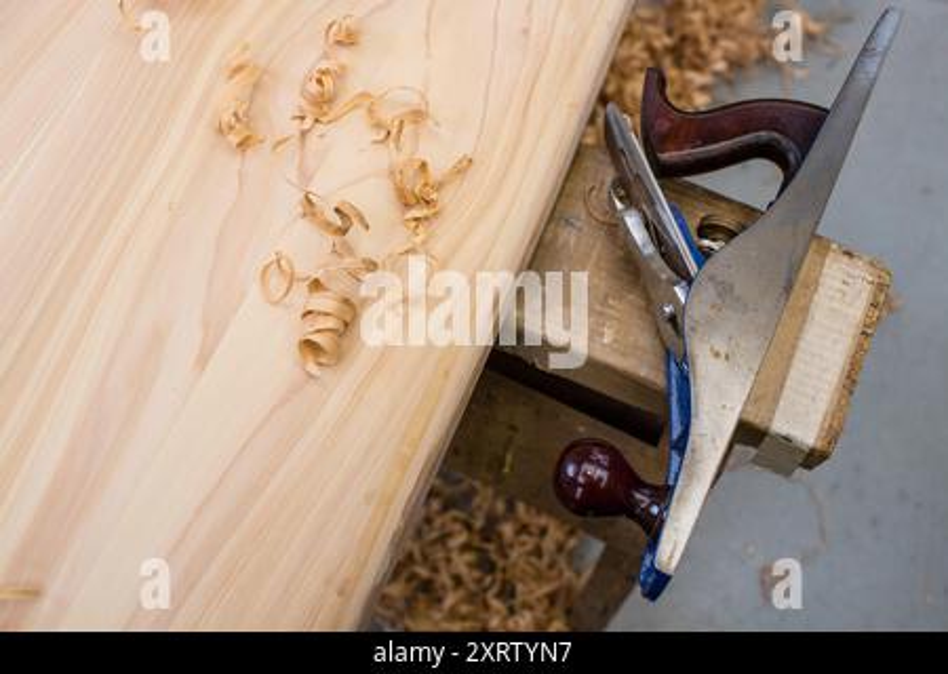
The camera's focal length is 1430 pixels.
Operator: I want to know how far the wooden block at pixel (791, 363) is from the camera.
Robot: 78.1 centimetres.
